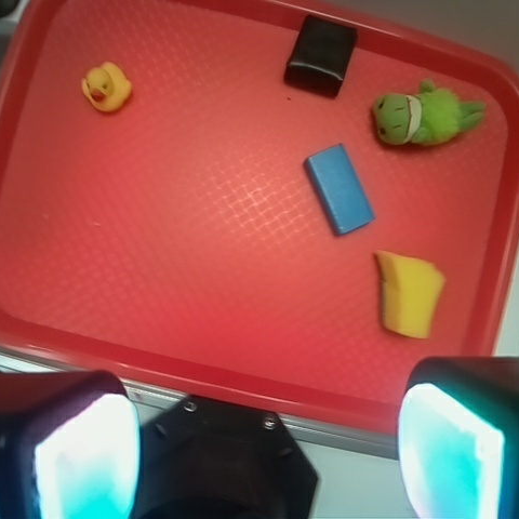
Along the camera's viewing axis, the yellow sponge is 242 mm out.
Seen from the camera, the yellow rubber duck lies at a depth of 245 mm.
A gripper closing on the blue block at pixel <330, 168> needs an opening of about 31 mm.
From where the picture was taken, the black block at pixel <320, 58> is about 249 mm away.
